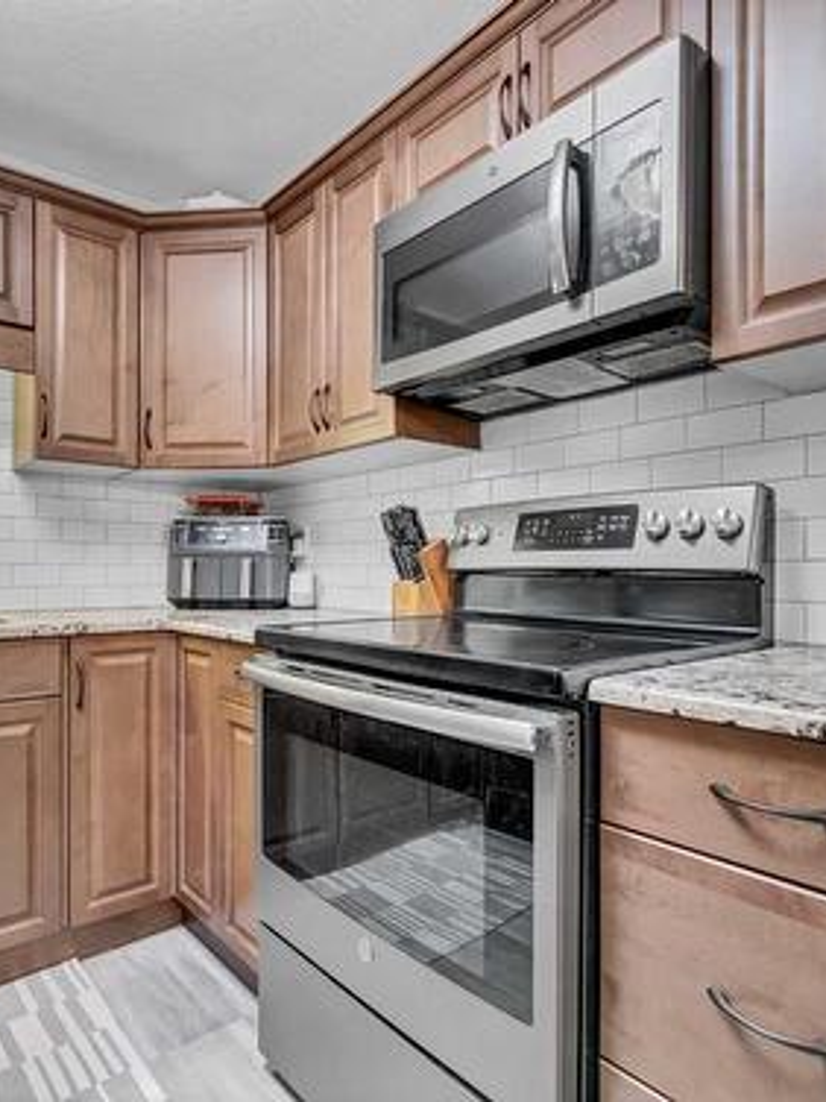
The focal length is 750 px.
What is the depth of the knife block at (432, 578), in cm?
201.0
